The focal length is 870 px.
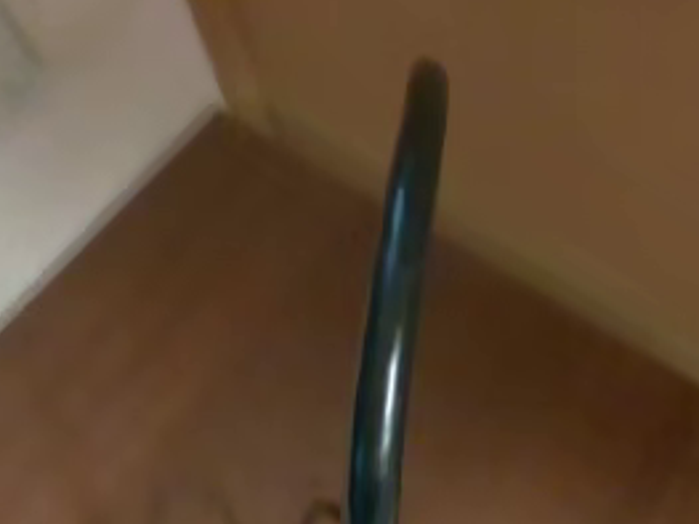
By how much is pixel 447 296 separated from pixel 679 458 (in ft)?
0.573

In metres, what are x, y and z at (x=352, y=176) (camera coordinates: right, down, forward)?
(0.002, -0.061, 0.622)

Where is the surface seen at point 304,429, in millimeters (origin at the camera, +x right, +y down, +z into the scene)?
(-28, 104, 537)

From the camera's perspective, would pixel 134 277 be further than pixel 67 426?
Yes

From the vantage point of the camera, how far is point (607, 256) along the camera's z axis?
50.2 centimetres

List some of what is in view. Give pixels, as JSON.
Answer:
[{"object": "held cable", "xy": [384, 312]}]

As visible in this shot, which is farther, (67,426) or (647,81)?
(67,426)

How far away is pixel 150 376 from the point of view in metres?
0.567

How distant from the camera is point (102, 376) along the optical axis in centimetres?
57.1

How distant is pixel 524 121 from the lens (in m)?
0.456

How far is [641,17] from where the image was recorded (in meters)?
0.353

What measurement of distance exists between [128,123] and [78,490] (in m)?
0.246

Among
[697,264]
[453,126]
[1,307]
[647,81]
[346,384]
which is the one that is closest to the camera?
[647,81]

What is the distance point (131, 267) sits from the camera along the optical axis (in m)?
0.611

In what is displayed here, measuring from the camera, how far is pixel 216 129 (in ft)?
2.188

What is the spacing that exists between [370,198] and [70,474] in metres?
0.272

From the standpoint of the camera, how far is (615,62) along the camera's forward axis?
38.2 centimetres

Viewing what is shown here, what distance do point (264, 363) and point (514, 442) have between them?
0.167m
